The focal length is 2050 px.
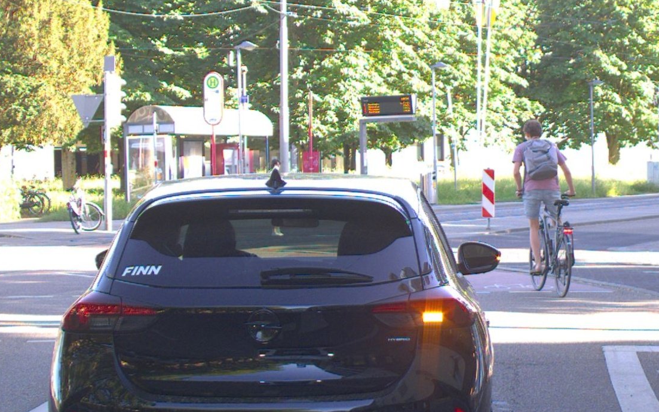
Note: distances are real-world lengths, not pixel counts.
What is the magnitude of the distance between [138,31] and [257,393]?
66.2 m

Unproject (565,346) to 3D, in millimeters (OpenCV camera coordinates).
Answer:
(1931, 1137, 16707)

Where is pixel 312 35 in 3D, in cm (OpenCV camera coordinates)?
(-61, -603, 7305)

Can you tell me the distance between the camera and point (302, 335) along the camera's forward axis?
7.26 meters

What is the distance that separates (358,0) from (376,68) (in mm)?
3520

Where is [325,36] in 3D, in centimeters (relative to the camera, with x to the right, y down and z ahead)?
(-15, -606, 7338)

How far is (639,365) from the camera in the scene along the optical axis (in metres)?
15.1

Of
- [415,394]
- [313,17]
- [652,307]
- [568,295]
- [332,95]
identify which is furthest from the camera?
[313,17]

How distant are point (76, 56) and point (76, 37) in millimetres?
694

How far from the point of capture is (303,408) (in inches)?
286

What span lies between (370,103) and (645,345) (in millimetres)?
57271

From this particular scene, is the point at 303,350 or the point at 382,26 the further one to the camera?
the point at 382,26

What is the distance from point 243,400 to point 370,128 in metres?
66.0

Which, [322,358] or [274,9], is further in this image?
[274,9]

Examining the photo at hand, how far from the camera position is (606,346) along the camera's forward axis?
1666cm

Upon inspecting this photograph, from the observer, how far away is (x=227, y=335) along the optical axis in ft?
23.7

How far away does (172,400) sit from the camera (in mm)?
7337

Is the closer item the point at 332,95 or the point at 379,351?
the point at 379,351

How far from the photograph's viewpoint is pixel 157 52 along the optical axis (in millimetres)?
75072

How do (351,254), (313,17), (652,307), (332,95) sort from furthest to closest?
(313,17)
(332,95)
(652,307)
(351,254)

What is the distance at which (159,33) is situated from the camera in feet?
249

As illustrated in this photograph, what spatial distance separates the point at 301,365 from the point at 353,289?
328 mm

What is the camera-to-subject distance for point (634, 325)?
61.5 feet
